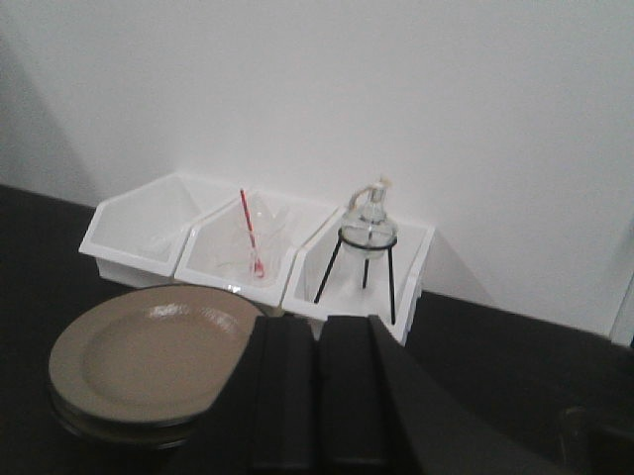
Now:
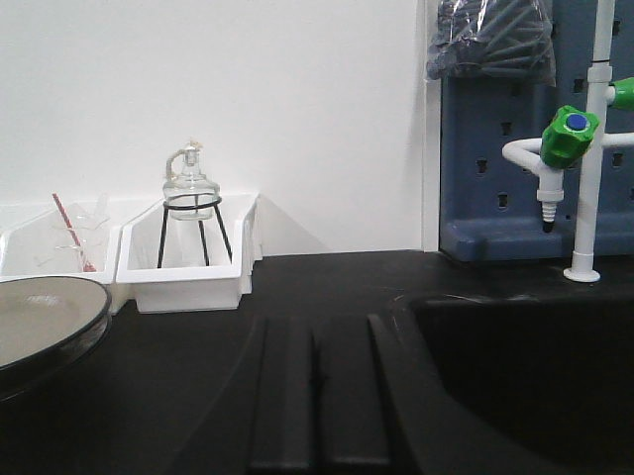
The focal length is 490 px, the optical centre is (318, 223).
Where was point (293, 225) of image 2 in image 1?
[463, 269]
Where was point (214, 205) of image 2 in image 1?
[388, 248]
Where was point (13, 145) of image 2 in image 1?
[214, 128]
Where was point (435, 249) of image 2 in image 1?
[626, 343]
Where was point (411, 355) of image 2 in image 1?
out of view
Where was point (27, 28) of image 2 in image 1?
[248, 19]
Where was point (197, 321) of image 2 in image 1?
hidden
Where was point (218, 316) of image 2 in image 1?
hidden
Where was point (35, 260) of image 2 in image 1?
[215, 254]
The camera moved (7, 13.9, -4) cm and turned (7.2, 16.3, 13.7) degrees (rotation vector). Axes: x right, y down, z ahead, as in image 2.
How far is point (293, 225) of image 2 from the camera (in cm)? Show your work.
Match in image 1: (463, 269)
Lens distortion: small
Without the rotation = (463, 269) rotated by (-7.2, -16.3, -13.7) degrees = (336, 310)
Shift in y = 310 - 225 = 85 px
Pixels from centre = 310 - 223 = 87 px
Depth = (focal length * move down - pixels from centre * move ahead) / shift = (490 * 13.9 - 87 * (-4)) / 85 = (6811 - (-348)) / 85 = 7159 / 85 = 84.2 cm
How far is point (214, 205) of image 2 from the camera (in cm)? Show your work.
Match in image 1: (388, 248)
Lens distortion: small
Without the rotation = (388, 248) rotated by (-7.2, -16.3, -13.7) degrees = (260, 309)
Shift in y = 309 - 205 = 104 px
Pixels from centre = 309 - 223 = 86 px
Depth = (focal length * move down - pixels from centre * move ahead) / shift = (490 * 13.9 - 86 * (-4)) / 104 = (6811 - (-344)) / 104 = 7155 / 104 = 68.8 cm
